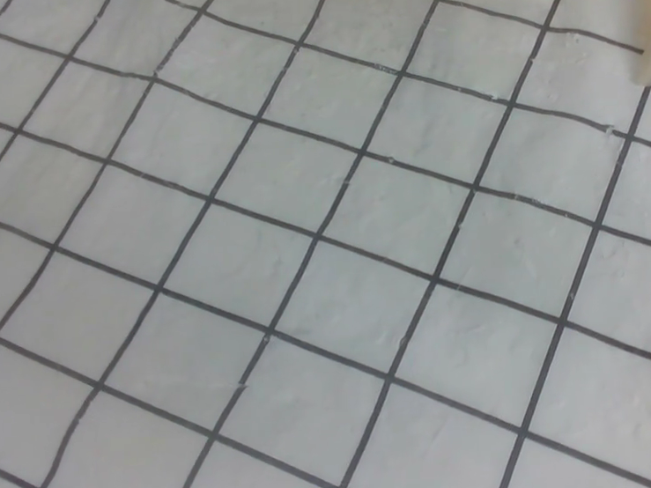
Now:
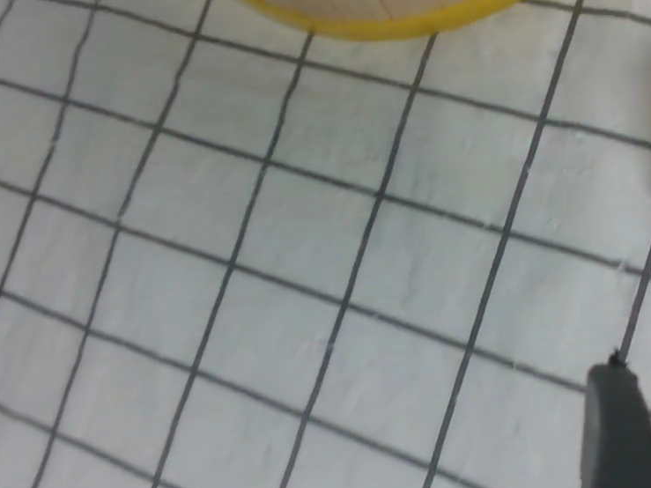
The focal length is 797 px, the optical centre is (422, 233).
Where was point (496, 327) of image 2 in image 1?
[500, 170]
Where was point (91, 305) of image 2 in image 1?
[113, 142]
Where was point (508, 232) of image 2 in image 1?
[513, 104]
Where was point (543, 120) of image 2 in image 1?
[547, 27]
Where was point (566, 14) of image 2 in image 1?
out of view
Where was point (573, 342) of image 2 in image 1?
[568, 181]
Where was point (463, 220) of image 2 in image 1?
[474, 94]
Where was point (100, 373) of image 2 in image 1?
[115, 197]
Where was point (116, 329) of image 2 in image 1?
[137, 163]
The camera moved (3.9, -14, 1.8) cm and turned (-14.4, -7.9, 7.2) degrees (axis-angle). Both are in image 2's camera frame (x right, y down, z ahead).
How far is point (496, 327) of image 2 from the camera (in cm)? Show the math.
Match in image 1: (500, 170)
Lens distortion: small
Corrected for the turn = (500, 170) rotated by (14.4, 7.9, -7.2) degrees = (599, -62)
Shift in y = -62 - 327 = -389 px
Pixels from centre = -62 - 233 = -295 px
Depth = (focal length * move down - pixels from centre * move ahead) / shift = (797 * (-14) - (-295) * 1.8) / (-389) = (-11158 - (-531)) / (-389) = -10627 / (-389) = 27.3 cm
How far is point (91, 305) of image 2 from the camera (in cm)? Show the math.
Match in image 1: (113, 142)
Lens distortion: small
Corrected for the turn = (113, 142) rotated by (14.4, 7.9, -7.2) degrees = (199, -28)
Shift in y = -28 - 305 = -333 px
Pixels from centre = -28 - 233 = -261 px
Depth = (focal length * move down - pixels from centre * move ahead) / shift = (797 * (-14) - (-261) * 1.8) / (-333) = (-11158 - (-469.8)) / (-333) = -10688.2 / (-333) = 32.1 cm
